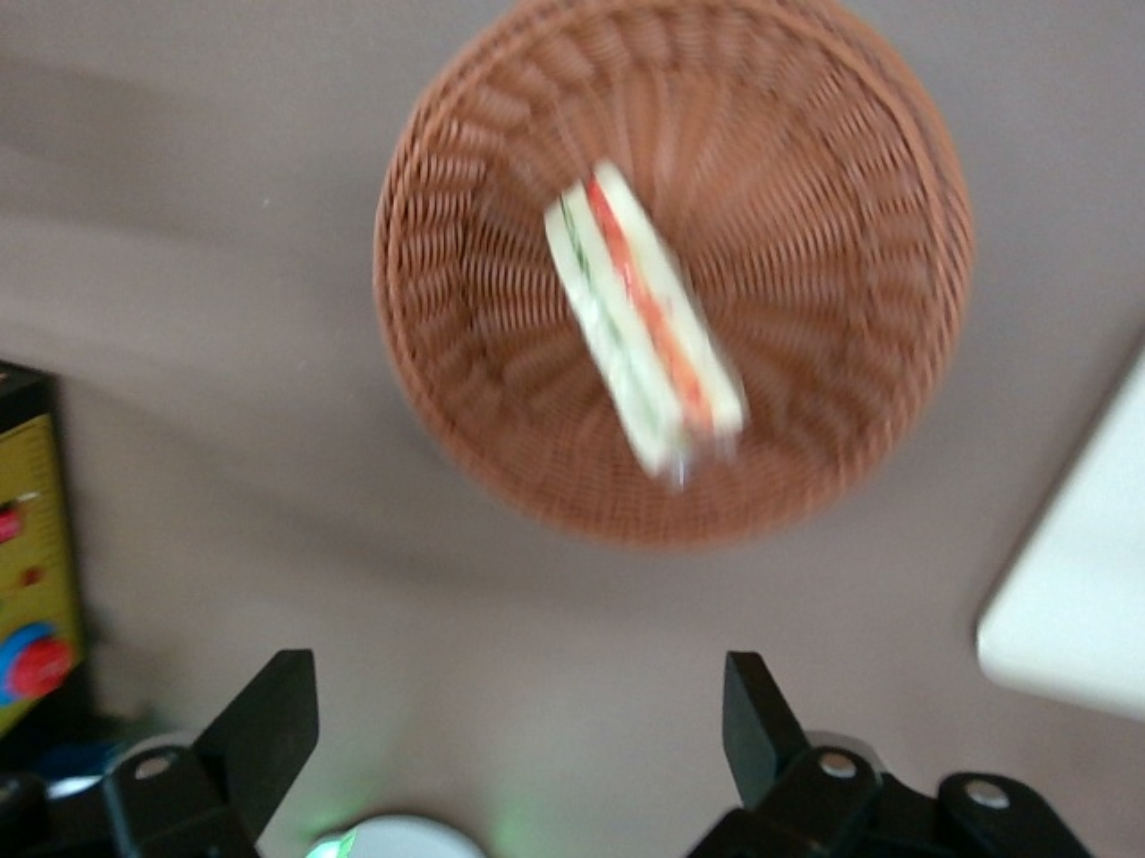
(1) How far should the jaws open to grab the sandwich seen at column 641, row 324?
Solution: 5.1 cm
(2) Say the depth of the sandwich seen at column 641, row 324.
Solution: 31.3 cm
